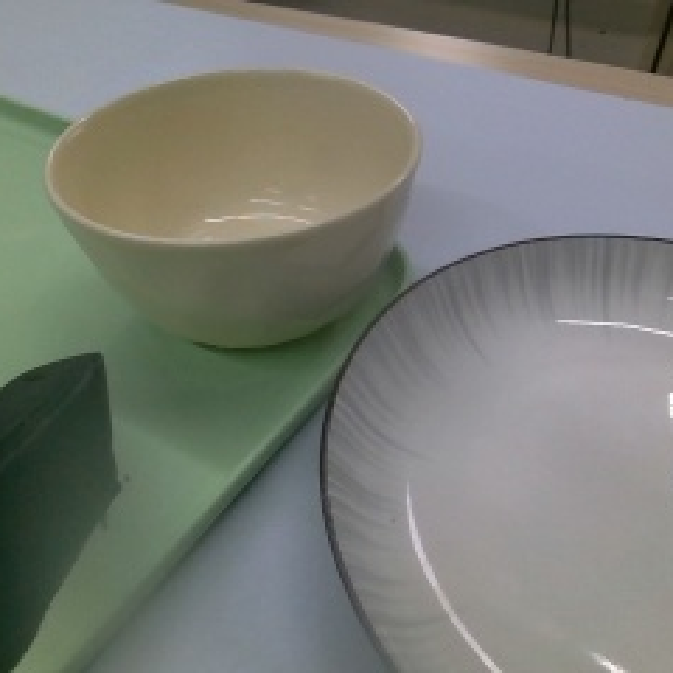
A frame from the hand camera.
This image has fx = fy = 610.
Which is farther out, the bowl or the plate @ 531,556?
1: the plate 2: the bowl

2

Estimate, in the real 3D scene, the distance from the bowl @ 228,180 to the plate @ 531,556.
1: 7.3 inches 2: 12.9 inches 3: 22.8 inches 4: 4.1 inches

1

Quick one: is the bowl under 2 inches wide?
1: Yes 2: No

2

